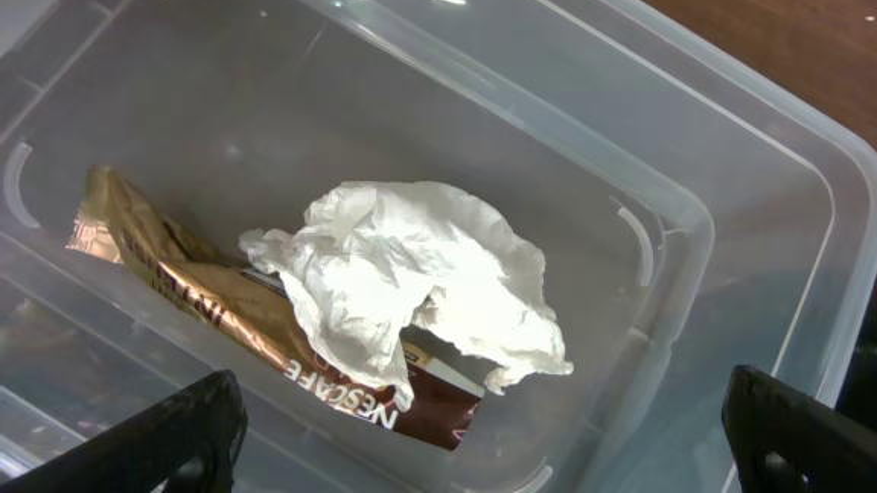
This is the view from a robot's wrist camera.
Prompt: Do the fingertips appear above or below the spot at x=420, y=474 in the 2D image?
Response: above

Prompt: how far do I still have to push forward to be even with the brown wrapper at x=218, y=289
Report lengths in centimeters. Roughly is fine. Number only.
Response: 9

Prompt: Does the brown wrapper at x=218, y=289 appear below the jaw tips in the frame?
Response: no

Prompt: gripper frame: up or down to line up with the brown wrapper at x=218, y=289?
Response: down

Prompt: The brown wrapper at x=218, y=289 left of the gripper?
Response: yes

